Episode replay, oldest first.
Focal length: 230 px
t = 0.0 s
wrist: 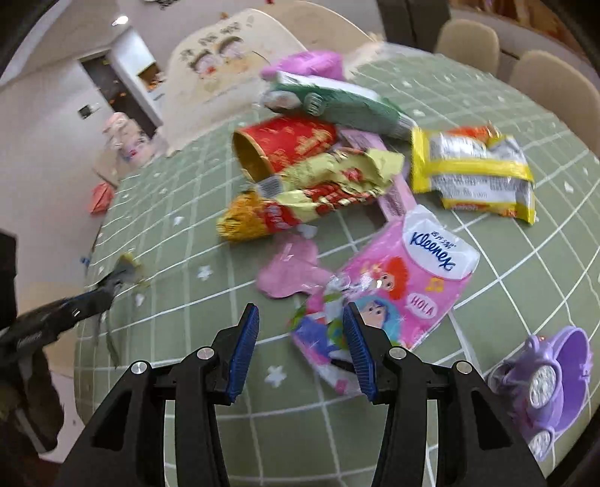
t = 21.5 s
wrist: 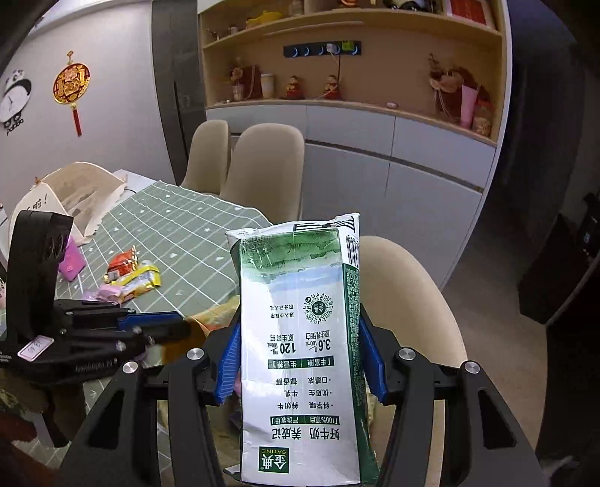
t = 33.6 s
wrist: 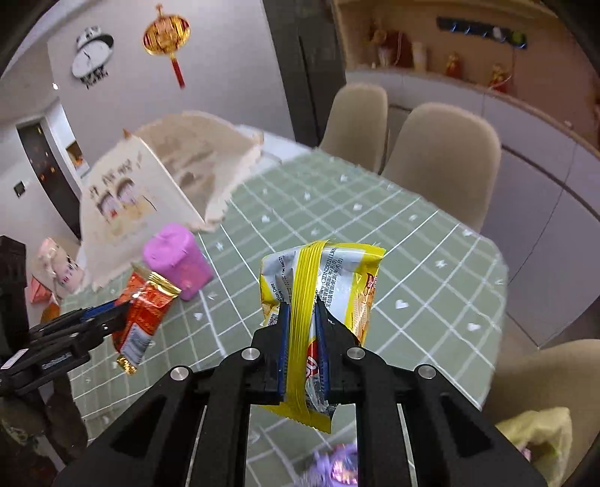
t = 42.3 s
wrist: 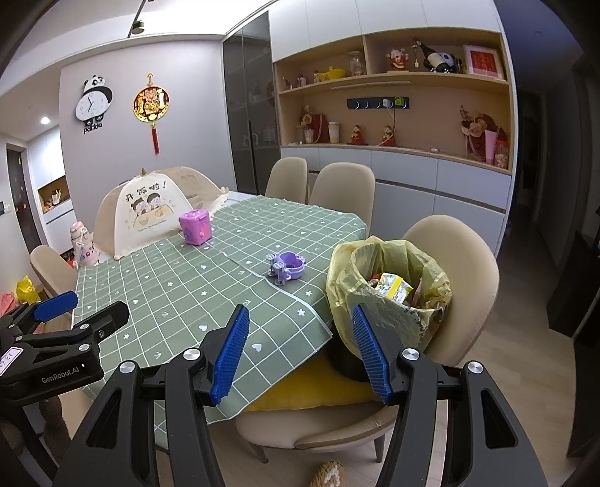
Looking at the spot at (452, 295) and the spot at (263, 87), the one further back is the spot at (263, 87).
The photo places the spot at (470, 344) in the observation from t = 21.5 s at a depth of 38 inches.
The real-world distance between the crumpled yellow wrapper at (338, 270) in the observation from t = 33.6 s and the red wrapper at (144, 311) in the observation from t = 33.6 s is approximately 6 inches.
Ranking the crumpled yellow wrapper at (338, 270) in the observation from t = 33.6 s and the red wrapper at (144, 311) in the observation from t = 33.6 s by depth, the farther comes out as the red wrapper.
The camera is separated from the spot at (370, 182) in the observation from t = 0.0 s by 6 inches.
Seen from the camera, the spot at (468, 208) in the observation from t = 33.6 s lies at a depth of 22 inches.
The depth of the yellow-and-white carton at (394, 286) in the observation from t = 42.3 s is 17 inches.
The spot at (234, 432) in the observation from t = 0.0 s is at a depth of 5 inches.
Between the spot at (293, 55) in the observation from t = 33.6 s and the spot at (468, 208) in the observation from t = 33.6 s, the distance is 64 inches.
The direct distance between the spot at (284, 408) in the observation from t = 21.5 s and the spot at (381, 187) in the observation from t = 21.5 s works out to 40 inches.
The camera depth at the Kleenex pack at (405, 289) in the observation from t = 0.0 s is 5 inches.
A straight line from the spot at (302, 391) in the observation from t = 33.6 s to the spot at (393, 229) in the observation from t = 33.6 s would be 13 inches long.
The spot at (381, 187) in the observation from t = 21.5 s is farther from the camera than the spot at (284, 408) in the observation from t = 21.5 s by 34 inches.
